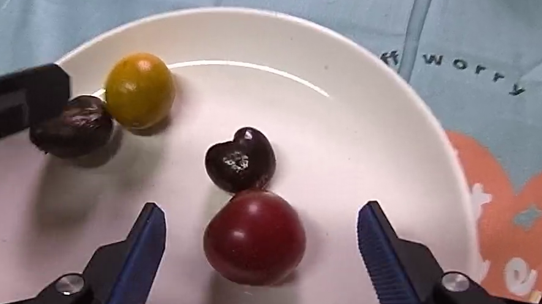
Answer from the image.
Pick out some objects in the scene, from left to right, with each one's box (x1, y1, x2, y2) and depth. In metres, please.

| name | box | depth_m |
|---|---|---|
| yellow cherry tomato | [104, 53, 176, 131] | 0.183 |
| dark cherry | [203, 190, 306, 286] | 0.136 |
| dark cherry | [205, 127, 276, 193] | 0.168 |

